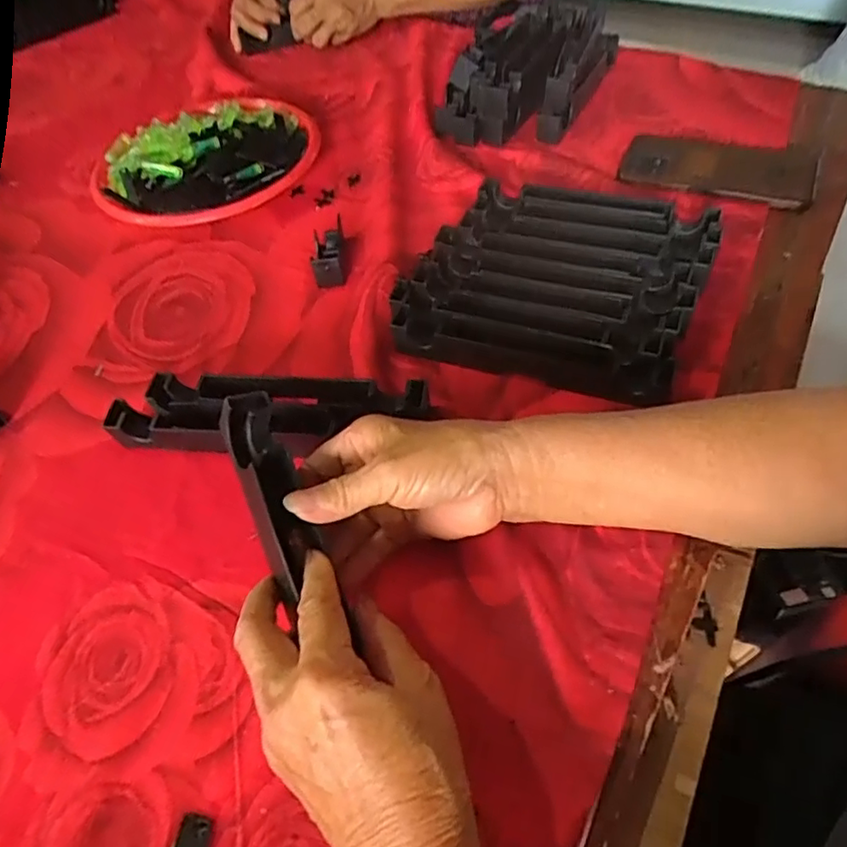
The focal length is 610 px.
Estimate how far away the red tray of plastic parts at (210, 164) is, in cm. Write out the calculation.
Endpoints: (94, 196), (319, 132)
Real size ≈ 24.0 cm
Apparent size = sqrt((319 - 94)^2 + (196 - 132)^2) = 234 px
Distance = focal length * real size / apparent size = 610 * 24.0 / 234 = 62.6 cm
